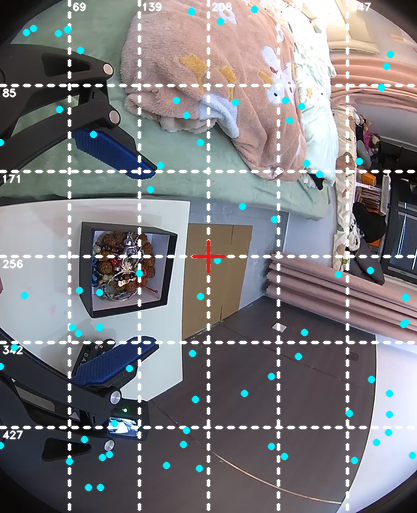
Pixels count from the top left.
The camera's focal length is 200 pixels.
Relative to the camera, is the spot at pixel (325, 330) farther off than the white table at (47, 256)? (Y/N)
Y
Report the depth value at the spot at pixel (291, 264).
approx. 1.532 metres
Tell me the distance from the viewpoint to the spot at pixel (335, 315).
approx. 1.350 metres
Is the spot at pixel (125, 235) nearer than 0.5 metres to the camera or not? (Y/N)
Y
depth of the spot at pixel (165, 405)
approx. 0.652 metres
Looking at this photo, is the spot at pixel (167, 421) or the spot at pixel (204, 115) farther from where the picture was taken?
the spot at pixel (167, 421)
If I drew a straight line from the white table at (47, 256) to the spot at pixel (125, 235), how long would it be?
approx. 0.112 metres
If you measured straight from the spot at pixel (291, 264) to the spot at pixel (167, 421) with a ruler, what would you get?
approx. 1.412 metres
